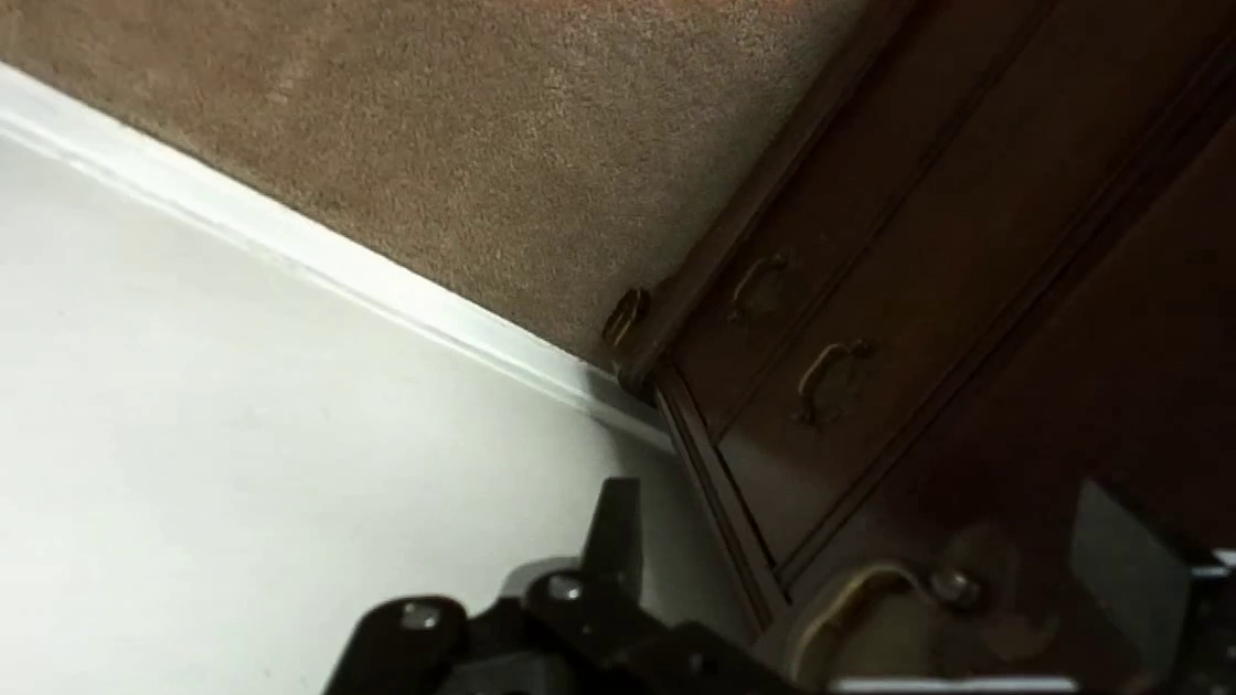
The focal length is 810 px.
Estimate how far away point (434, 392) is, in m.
0.69
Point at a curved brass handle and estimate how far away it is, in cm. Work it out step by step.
Location: (773, 263)
Edge pixels: (729, 321), (778, 252)
Span in the image = √((778 − 729)² + (321 − 252)²) = 85 px
Real span ≈ 7.5 cm
Depth = focal length × real span / span in the image = 810 × 7.5 / 85 = 71.5 cm
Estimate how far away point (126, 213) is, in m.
0.62
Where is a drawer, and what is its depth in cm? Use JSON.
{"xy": [944, 56], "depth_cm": 64.0}
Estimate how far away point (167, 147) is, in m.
0.70
